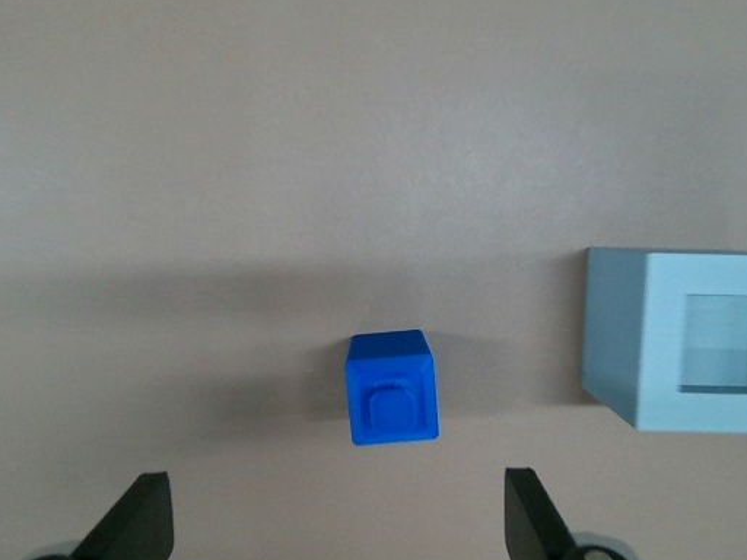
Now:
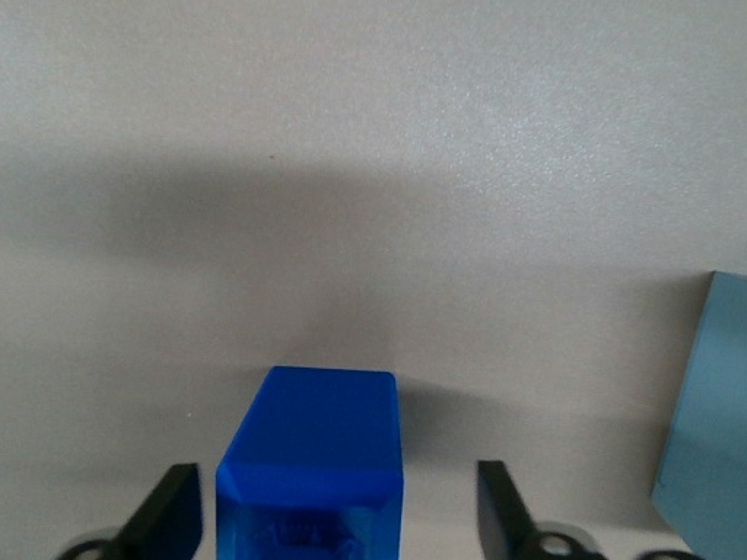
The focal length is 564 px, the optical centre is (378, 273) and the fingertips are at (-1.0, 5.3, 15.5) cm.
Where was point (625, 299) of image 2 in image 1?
[542, 270]
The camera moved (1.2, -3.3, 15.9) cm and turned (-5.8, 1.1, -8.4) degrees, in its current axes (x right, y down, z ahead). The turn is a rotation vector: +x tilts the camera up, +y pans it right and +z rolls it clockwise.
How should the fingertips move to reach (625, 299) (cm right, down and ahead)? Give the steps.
In image 1: (542, 270)
Lens distortion: small
Corrected for the turn = (542, 270) rotated by (5.8, -1.1, 8.4) degrees = (534, 236)
Parallax in x = 534 - 625 = -91 px
Pixels from centre = 534 - 378 = 156 px
Depth = (focal length * move right - pixels from centre * move ahead) / parallax = (564 * 1.2 - 156 * 15.9) / (-91) = (676.8 - 2480.4) / (-91) = -1803.6 / (-91) = 19.8 cm
Right of the camera = (x - centre x) * depth / focal length = (625 - 378) * 19.8 / 564 = 8.7 cm
Down from the camera = (y - centre y) * depth / focal length = (299 - 273) * 19.8 / 564 = 0.9 cm
Offset = (right, down, depth) - fingertips = (8.7, 0.9, 19.8) - (-1.0, 5.3, 15.5) = (9.7, -4.4, 4.3) cm
Between the fingers? no
